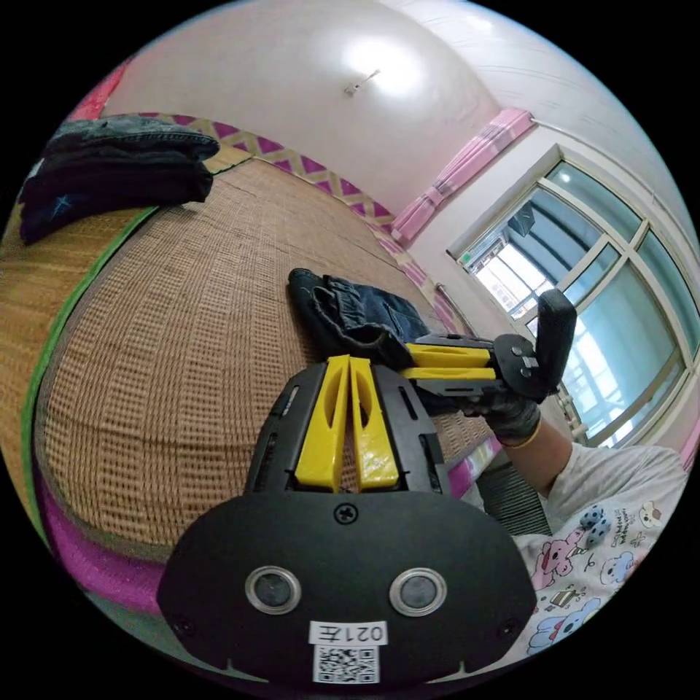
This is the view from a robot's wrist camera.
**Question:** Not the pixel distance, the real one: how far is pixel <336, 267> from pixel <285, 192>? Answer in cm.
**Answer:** 61.0 cm

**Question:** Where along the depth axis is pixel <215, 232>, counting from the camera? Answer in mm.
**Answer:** 285 mm

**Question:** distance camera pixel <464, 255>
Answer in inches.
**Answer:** 53.8 in

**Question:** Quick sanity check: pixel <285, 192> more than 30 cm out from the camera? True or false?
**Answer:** true

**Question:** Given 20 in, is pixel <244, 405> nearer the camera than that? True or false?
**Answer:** true

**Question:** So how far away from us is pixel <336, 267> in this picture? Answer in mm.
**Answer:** 491 mm

